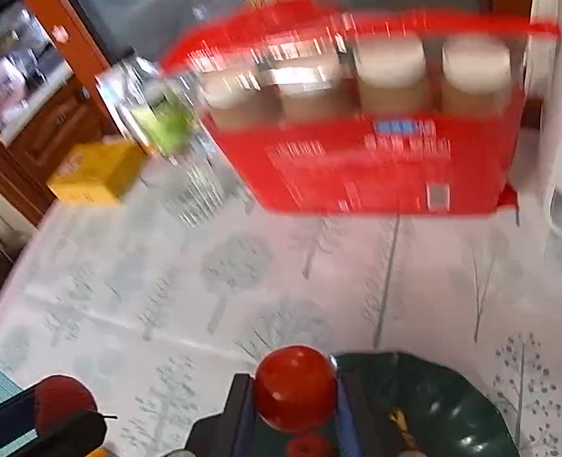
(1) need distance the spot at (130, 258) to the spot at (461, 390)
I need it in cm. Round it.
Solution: I'd say 43 centimeters.
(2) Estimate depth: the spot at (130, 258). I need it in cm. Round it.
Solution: 51 centimeters.
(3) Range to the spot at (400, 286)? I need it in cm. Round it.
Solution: The camera is 36 centimeters from the spot at (400, 286).
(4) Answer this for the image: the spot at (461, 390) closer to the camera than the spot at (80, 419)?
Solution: Nope.
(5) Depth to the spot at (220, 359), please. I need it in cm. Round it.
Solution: Approximately 37 centimeters.
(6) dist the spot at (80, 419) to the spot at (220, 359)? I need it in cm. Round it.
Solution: approx 25 centimeters
